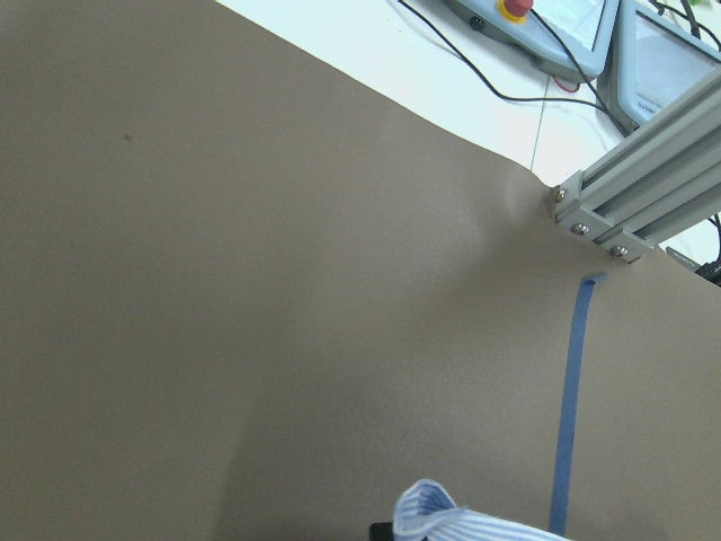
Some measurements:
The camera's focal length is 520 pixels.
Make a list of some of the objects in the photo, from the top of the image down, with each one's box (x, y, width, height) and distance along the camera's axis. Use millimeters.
1. aluminum profile beam: [553, 69, 168, 194], 292 mm
2. blue tape strip: [549, 273, 57, 263], 296 mm

